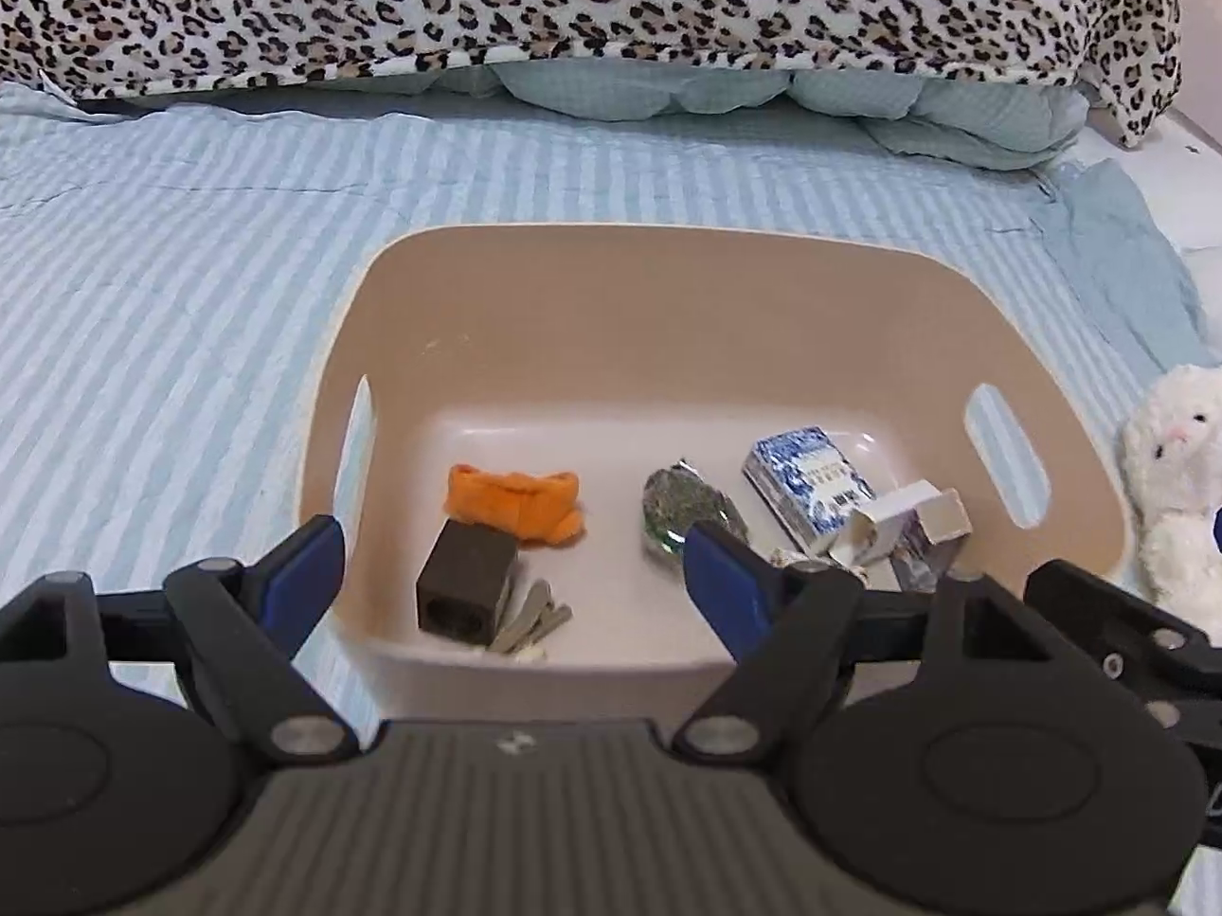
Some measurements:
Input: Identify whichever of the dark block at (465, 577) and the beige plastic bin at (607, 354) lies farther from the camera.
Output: The farther one is the beige plastic bin.
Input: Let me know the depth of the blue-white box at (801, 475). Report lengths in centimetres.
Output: Around 32.5 cm.
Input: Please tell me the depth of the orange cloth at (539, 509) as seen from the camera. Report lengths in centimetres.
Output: 30.1 cm from the camera.
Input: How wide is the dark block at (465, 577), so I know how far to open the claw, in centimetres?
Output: I'd estimate 3.6 cm.
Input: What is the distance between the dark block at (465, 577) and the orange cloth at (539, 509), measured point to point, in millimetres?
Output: roughly 48 mm
